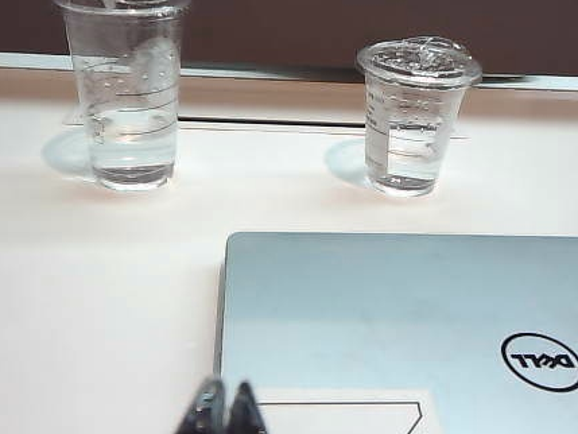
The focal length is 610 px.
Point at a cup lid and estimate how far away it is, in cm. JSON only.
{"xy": [434, 62], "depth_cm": 47.0}
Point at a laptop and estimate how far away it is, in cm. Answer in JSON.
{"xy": [557, 351], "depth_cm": 32.2}
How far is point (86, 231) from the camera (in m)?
0.431
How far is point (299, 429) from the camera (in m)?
0.270
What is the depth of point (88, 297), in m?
0.368
